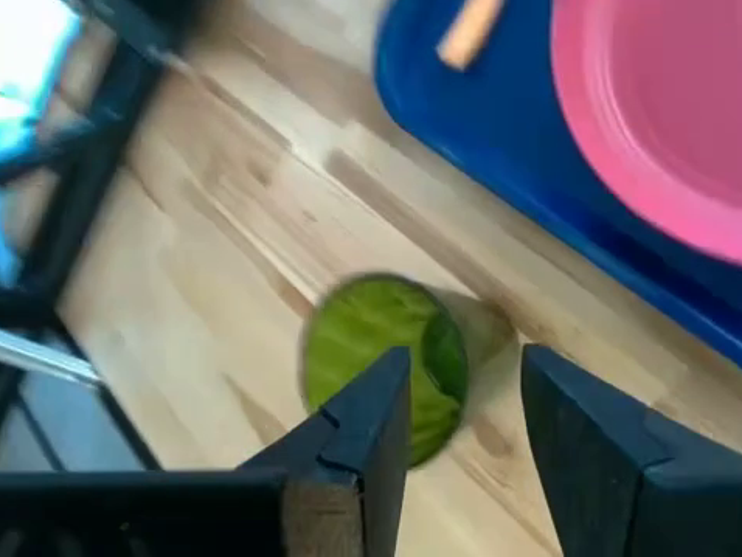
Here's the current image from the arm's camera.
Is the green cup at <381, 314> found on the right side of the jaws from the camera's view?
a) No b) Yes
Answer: a) No
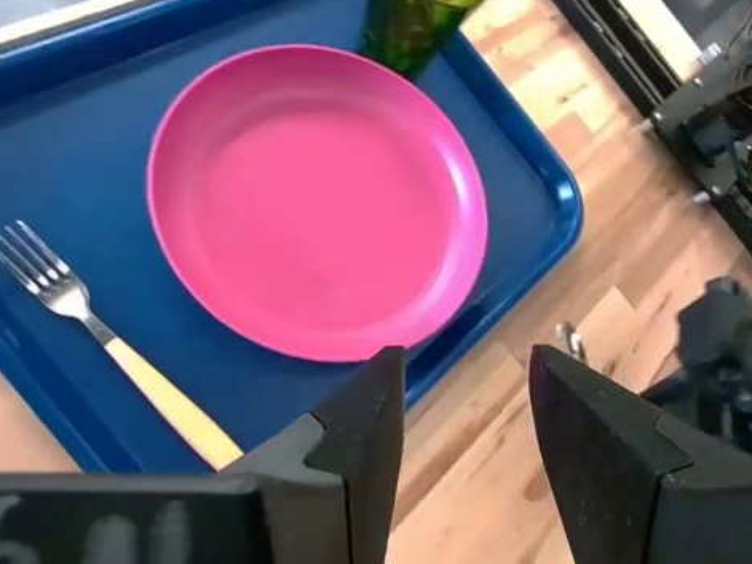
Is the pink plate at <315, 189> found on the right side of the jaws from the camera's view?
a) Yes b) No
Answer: b) No
